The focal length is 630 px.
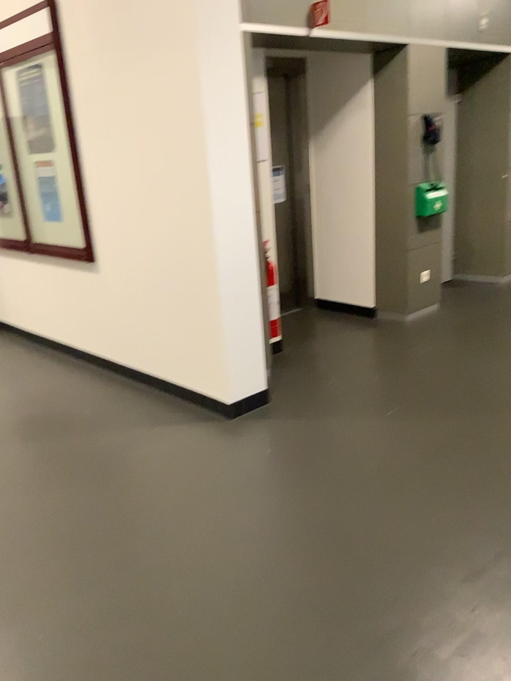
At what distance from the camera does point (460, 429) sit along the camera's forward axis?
3.33 m

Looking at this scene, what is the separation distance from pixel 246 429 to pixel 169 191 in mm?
1357

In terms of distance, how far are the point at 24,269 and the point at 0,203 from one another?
1.75 feet

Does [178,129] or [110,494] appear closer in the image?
[110,494]

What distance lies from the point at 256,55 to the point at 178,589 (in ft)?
11.8

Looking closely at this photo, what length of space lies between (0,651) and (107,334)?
2533mm

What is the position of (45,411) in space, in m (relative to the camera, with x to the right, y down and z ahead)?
(-1.31, 0.44, 3.94)

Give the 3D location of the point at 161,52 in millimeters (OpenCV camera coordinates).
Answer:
(-475, -1448, 3176)

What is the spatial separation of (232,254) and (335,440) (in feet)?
3.74

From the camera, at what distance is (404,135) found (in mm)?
4891

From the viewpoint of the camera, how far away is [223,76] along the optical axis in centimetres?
317

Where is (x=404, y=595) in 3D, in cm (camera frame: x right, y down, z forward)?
(50, 86, 212)

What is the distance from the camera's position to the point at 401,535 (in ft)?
8.03

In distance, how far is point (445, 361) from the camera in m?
4.35

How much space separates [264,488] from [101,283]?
78.3 inches

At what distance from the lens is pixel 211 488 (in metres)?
2.89

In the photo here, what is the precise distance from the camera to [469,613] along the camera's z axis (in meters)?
2.02

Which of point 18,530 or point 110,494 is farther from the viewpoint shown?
point 110,494

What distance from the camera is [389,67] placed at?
470cm

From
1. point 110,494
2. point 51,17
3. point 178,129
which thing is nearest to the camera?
point 110,494

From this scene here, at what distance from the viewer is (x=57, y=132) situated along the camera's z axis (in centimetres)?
409

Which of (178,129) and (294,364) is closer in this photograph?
(178,129)

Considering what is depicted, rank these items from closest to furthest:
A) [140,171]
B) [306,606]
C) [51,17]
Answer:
[306,606]
[140,171]
[51,17]
